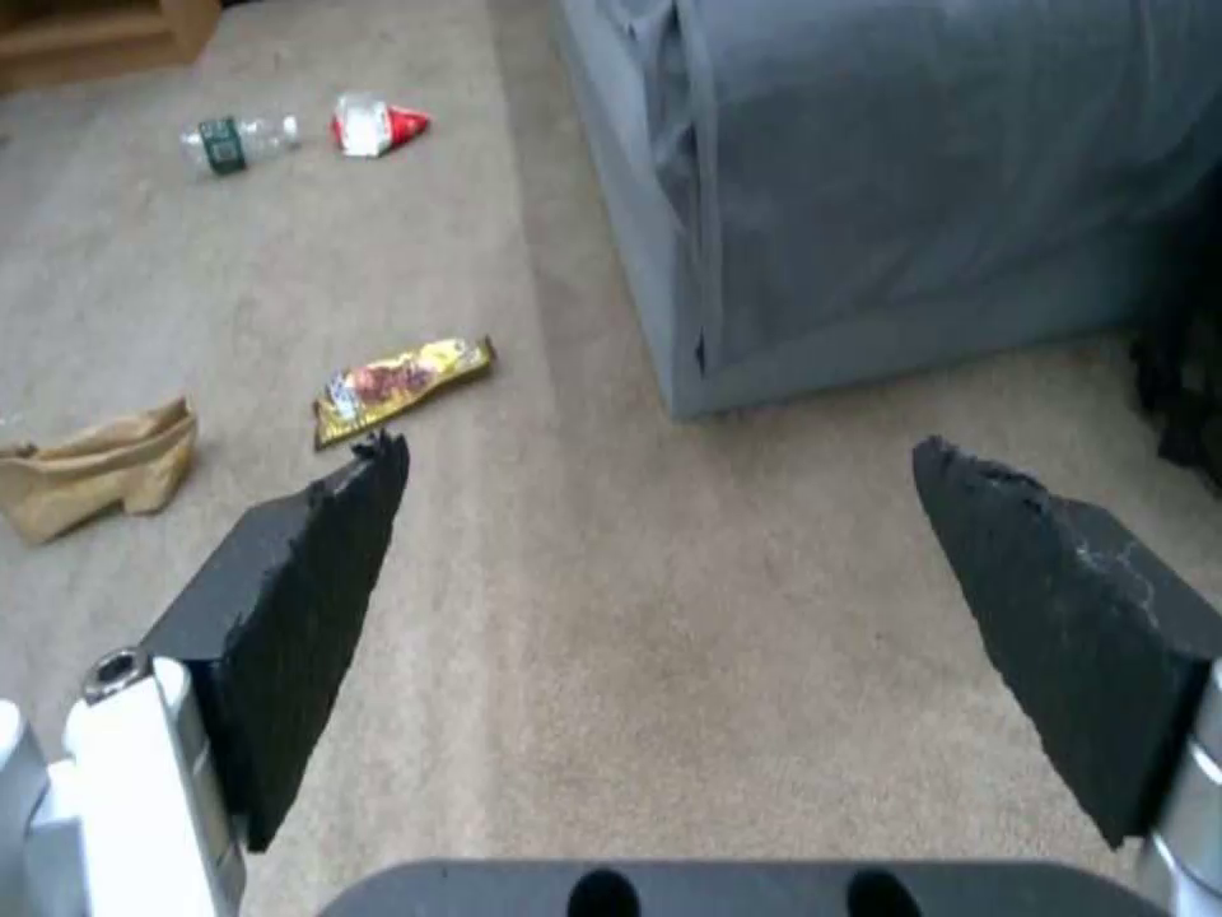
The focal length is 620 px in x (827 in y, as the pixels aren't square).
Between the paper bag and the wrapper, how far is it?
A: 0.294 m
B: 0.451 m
A

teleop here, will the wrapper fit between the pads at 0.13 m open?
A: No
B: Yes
B

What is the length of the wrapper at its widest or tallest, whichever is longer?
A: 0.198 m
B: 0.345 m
A

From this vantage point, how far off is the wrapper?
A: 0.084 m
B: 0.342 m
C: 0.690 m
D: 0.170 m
C

